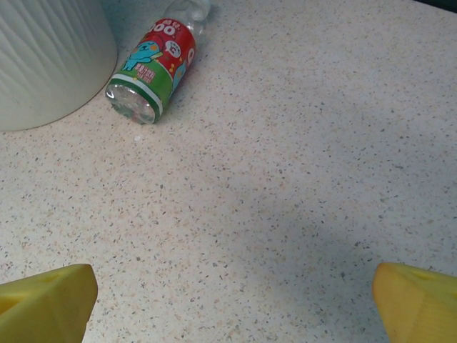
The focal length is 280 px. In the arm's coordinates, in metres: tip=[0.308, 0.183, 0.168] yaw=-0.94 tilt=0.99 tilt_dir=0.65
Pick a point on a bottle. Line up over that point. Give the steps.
Bottle: pixel (140, 89)
Going straight down, the gripper lands at: (241, 312)
Error right in the image ~ -0.095 m
Error up in the image ~ 0.198 m
Image right, in the arm's axes = (cos(yaw), sin(yaw)) = (cos(-0.94), sin(-0.94)) = (0.590, -0.808)
Image up, in the arm's axes = (-sin(yaw), cos(yaw)) = (0.808, 0.590)
Move = error right * image right + error up * image up = -0.095 * (0.590, -0.808) + 0.198 * (0.808, 0.590) = (0.104, 0.194) m
New position = tip + move = (0.308, 0.183) + (0.104, 0.194) = (0.412, 0.377) m
Length of the move = sqrt(0.104**2 + 0.194**2) = 0.220 m
Already lined up (within 0.02 m)? 0.220 >= 0.02, so no
